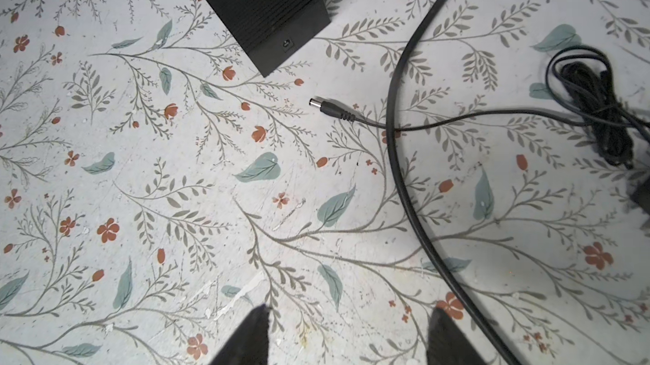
As the picture shows it, must the port at (290, 43) be moved right or left so that it lines up with the unmoving gripper? -> Right
Moving forward 0.085 m, would the gripper's fingertips stop short of the port at (290, 43)? (Y/N) -> Y
Say whether the plug at (324, 106) appears up or down from the port at (290, 43) in the image. -> Down
Can you confirm whether the gripper is to the right of the plug at (324, 106)? (Y/N) -> Y
